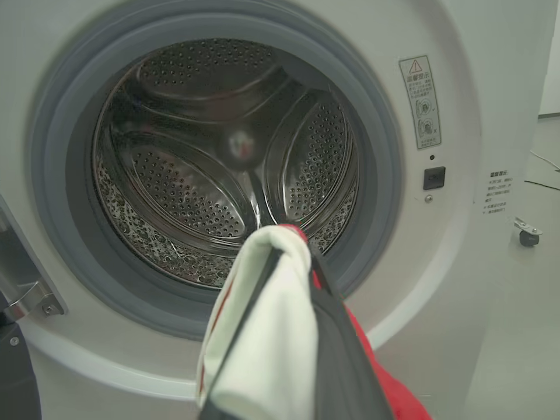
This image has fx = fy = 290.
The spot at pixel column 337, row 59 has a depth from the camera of 22 cm.
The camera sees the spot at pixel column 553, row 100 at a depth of 242 cm.
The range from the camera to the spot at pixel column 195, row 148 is 60 cm.
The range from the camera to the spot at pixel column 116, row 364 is 32 cm.
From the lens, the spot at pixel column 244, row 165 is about 61 cm away.
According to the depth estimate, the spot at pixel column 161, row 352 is 32 cm from the camera.
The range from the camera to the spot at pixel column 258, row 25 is 21 cm.
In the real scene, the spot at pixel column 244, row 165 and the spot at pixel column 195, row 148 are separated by 10 cm, point to point.
